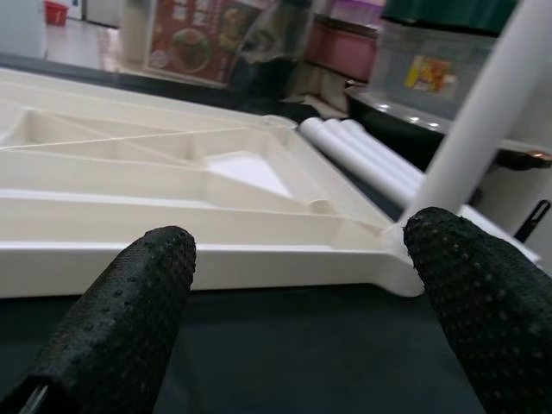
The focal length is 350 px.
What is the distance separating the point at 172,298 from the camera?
0.079m

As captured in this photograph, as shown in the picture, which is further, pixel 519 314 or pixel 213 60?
pixel 213 60

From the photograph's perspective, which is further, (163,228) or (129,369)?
(163,228)

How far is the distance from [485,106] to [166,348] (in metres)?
0.245

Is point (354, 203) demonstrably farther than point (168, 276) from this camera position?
Yes

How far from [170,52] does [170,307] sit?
79.5cm

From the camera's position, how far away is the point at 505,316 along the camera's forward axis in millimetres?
64

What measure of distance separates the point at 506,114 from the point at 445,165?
0.049 meters

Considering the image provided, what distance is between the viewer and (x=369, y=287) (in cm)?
28.4

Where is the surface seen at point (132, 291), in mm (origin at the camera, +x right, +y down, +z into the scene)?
(-27, 16, 65)

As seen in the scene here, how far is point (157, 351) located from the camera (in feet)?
0.225

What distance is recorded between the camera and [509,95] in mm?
224

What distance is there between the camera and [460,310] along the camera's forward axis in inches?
3.01

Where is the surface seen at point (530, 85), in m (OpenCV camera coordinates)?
(0.158, -0.076, 0.221)

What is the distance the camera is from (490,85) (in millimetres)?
229

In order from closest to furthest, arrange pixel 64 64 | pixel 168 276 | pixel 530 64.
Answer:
pixel 168 276
pixel 530 64
pixel 64 64

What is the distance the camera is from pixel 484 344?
6.9 cm

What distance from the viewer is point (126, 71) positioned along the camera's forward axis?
73.9 centimetres

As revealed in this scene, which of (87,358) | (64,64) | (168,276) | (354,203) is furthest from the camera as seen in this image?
(64,64)

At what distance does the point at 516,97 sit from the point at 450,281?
20.3cm

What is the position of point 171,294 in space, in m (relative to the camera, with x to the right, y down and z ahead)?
(-0.024, 0.020, 0.079)

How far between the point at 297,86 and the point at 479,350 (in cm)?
91.9
